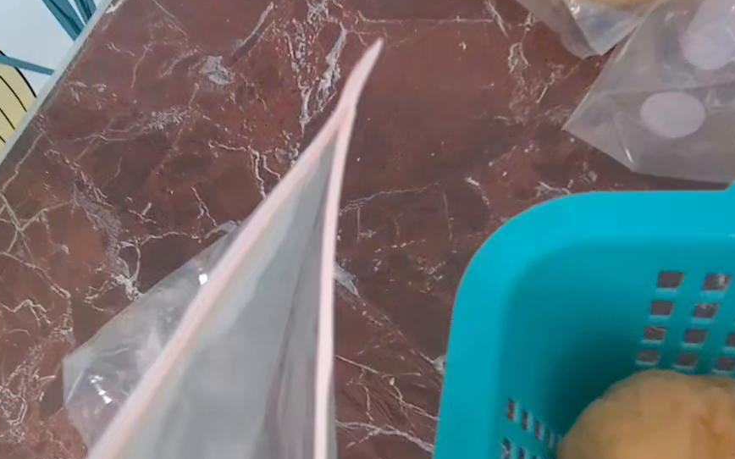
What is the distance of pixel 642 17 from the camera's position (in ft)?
0.908

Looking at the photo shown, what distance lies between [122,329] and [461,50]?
243mm

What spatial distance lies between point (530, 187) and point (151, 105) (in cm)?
25.8

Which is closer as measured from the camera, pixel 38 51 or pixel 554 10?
pixel 554 10

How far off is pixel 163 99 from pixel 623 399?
335mm

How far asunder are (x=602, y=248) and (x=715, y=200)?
0.027 metres

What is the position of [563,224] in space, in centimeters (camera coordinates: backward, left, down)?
(-16.1, -5.1, 0.0)

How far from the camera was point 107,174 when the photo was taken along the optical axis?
0.378m

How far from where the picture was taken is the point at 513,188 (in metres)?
0.287

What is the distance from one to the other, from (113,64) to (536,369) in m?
0.380

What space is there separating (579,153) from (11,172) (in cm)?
38.8

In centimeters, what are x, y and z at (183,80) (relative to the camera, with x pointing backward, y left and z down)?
(-39.1, 12.8, -9.4)

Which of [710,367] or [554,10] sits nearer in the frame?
[710,367]

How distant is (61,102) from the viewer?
0.426 meters

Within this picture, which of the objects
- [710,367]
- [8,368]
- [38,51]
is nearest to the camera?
[710,367]

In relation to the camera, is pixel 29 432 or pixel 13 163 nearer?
pixel 29 432

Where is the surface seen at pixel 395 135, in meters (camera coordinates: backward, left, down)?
(-0.320, -0.013, -0.046)

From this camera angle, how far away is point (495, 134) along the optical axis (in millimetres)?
303

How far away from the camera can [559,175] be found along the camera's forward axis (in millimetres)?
284

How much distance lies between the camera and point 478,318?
0.157 m

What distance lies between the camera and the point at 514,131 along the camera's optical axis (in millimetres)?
301

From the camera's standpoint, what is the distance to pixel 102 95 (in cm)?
41.3

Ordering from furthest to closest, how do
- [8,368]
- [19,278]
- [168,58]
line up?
[168,58] → [19,278] → [8,368]
